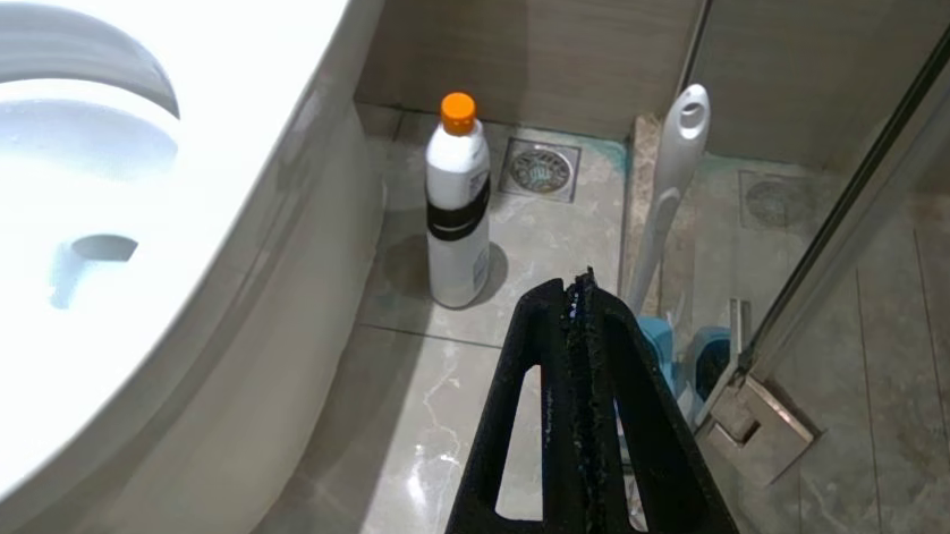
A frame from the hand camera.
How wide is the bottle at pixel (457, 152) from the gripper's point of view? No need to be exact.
59 mm
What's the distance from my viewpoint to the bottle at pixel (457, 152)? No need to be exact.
652 mm
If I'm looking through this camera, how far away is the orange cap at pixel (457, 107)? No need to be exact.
637 mm
